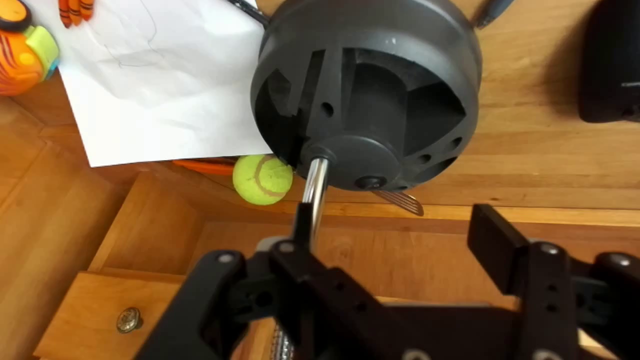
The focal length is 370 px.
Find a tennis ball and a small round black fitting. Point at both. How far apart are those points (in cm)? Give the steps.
Tennis ball: pixel (262, 178), depth ~ 37.1 cm
Small round black fitting: pixel (370, 182), depth ~ 25.3 cm
Difference across the image ~ 9.3 cm
Depth difference = 37.1 - 25.3 = 11.8 cm
Total distance = sqrt(difference across the image**2 + depth difference**2) = sqrt(9.3**2 + 11.8**2) = 15.0 cm
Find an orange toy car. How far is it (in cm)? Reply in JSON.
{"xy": [22, 57], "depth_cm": 29.8}
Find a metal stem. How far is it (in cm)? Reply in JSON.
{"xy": [316, 187], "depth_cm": 23.3}
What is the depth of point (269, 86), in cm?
25.6
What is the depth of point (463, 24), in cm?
23.4
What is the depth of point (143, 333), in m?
0.322
